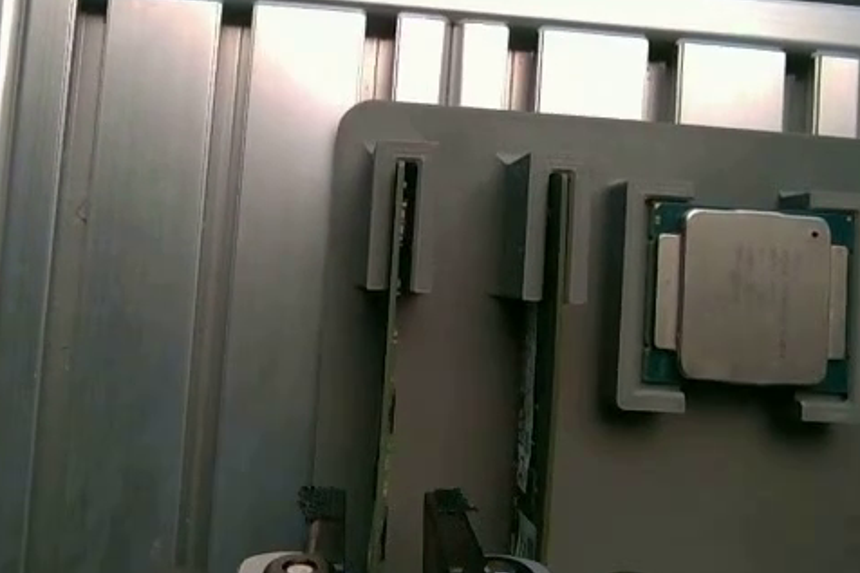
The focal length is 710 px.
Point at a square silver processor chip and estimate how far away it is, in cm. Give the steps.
Location: (756, 266)
Edges: (752, 384), (759, 212)
Size in pixels = sqrt((759 - 752)^2 + (384 - 212)^2) = 172 px
Physical size: about 4.2 cm
Distance = focal length * physical size / size in pixels = 710 * 4.2 / 172 = 17.3 cm
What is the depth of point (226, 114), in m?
0.20
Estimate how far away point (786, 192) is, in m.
0.19
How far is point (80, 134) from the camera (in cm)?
19.4
